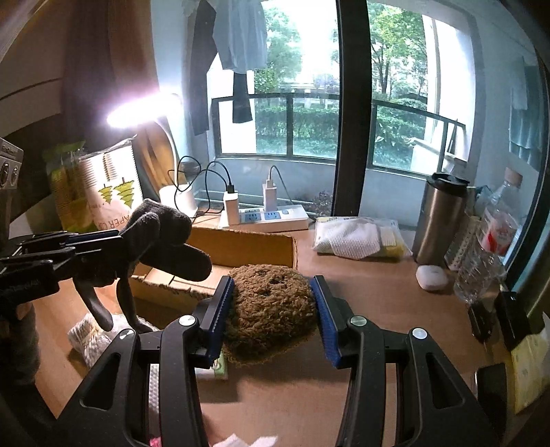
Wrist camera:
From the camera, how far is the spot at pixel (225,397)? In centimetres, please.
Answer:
approx. 16.7 centimetres
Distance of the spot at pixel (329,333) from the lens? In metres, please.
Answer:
approx. 0.077 metres
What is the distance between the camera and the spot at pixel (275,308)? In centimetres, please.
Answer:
approx. 9.7 centimetres
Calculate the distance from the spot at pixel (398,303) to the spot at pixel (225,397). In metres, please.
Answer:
approx. 0.269 metres
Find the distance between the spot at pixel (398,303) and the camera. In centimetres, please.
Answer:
approx. 26.3 centimetres
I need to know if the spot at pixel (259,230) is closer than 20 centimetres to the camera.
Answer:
no
